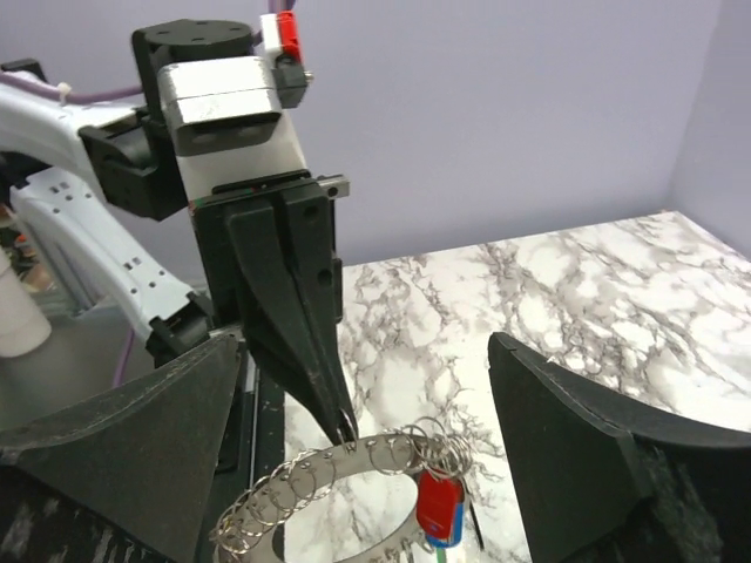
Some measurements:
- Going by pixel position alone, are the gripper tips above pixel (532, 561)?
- Yes.
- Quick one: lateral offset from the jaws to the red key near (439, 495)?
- 1.4 in to the right.
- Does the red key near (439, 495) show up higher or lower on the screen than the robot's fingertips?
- Lower.
